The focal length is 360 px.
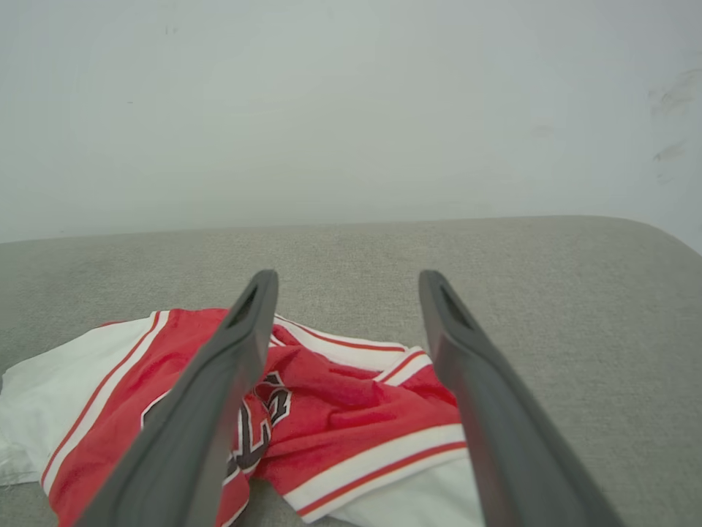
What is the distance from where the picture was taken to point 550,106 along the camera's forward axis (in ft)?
1.73

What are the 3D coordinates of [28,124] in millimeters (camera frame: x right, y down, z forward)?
(-565, -245, 587)

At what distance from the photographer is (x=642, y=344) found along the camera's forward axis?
0.28m

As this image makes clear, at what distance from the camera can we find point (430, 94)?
1.734ft

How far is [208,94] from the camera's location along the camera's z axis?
21.47 inches

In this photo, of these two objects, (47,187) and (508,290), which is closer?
(508,290)

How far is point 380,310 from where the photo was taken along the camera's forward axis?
1.043ft

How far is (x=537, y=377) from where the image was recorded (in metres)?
0.26

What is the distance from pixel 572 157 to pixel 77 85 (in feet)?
2.65

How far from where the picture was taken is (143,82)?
1.776ft

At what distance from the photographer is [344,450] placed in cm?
19.7

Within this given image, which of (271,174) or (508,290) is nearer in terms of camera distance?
(508,290)

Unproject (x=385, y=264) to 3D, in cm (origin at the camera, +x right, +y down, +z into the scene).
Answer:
(3.6, 0.1, 38.0)

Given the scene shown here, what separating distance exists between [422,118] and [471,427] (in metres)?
0.55

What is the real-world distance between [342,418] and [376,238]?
0.26 metres

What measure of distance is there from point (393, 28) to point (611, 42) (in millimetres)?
302

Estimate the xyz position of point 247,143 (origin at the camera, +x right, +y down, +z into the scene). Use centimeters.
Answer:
(-17.1, -19.9, 58.2)

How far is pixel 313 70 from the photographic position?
52.0 centimetres

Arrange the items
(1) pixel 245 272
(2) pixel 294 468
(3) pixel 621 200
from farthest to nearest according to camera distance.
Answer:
1. (3) pixel 621 200
2. (1) pixel 245 272
3. (2) pixel 294 468

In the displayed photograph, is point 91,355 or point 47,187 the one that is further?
point 47,187

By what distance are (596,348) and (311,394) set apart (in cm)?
22.3

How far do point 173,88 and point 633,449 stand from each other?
68.1 centimetres

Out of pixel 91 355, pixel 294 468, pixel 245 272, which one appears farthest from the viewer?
pixel 245 272
